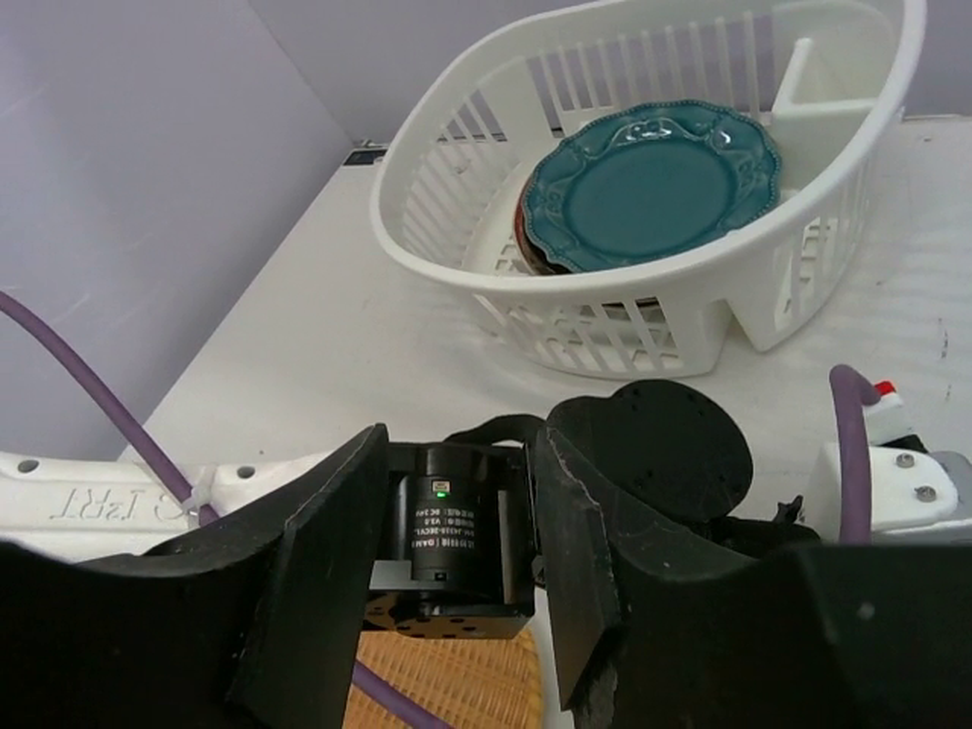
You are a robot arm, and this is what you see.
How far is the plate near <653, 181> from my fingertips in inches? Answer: 16.4 in
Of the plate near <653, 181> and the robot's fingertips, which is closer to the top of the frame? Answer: the plate near <653, 181>
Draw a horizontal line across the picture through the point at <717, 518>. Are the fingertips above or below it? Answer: above
